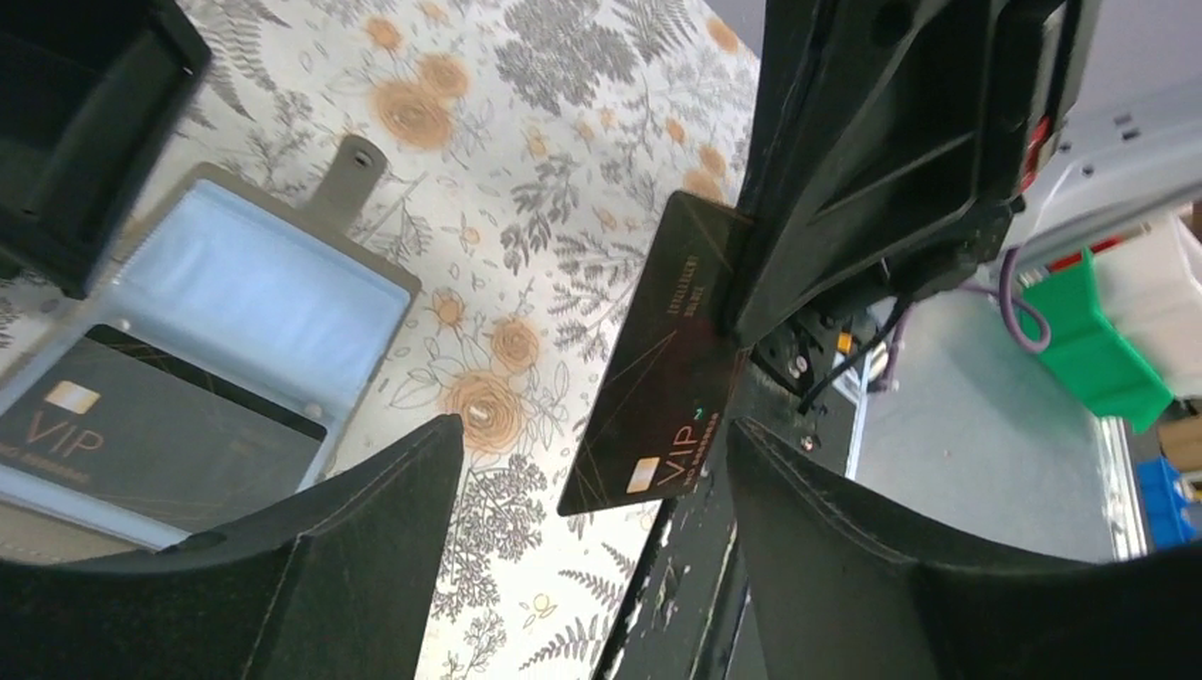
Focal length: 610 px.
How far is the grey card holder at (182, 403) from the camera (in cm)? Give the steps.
Physical size ≈ 17.1 cm
Edge pixels: (80, 526), (382, 174)
Size in pixels = √((382 - 80)² + (526 - 174)²) = 464 px
Depth = focal length · physical size / size in pixels = 610 · 17.1 / 464 = 22.5 cm
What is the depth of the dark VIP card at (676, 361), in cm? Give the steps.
Physical size ≈ 8.1 cm
Edge pixels: (625, 503), (731, 210)
Size in pixels = √((731 - 625)² + (503 - 210)²) = 312 px
Depth = focal length · physical size / size in pixels = 610 · 8.1 / 312 = 15.8 cm
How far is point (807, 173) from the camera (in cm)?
14.4
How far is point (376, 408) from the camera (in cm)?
26.4
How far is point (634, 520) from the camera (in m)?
0.315
